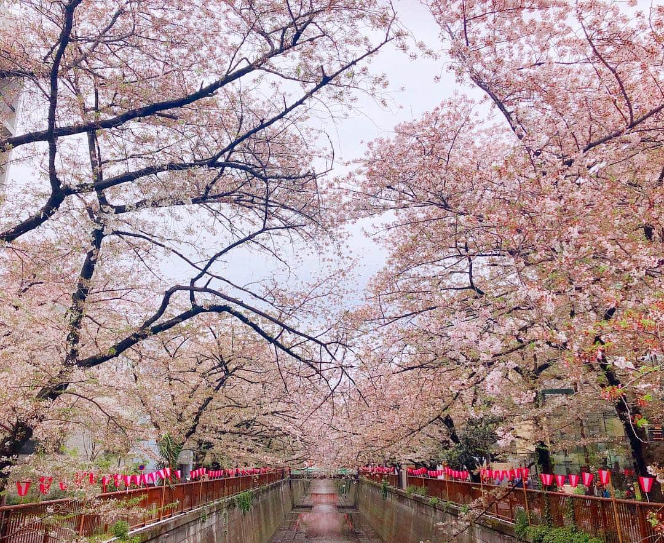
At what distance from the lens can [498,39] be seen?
9.20m

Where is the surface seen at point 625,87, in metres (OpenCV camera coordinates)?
(5.18, -3.25, 8.26)

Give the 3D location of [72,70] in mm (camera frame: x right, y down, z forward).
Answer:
(-4270, -3313, 7711)

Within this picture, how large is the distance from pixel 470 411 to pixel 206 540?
11.5 m

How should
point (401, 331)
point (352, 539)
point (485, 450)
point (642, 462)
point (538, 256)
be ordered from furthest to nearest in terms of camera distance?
point (352, 539), point (485, 450), point (401, 331), point (642, 462), point (538, 256)

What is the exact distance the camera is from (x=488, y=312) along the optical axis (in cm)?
912

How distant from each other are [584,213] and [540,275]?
1.25 meters

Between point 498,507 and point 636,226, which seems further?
point 498,507

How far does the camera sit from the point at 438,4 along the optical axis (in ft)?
28.8

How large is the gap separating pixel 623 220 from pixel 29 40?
33.6 feet

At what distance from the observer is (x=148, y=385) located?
12.2m

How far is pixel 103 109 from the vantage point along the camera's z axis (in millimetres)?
6832

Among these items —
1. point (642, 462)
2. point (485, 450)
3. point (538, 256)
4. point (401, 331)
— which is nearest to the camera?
point (538, 256)

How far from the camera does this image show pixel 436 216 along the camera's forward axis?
10969mm

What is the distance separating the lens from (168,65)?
7684 mm

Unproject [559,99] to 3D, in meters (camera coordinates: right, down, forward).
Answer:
(4.40, -3.32, 9.07)

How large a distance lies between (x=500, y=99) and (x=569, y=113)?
4.36 feet

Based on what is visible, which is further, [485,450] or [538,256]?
[485,450]

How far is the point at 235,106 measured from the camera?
303 inches

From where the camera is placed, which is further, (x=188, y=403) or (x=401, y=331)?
(x=188, y=403)

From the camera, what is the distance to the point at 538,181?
7508 mm

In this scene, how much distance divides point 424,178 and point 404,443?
17473mm

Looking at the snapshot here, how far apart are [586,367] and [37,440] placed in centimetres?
1096
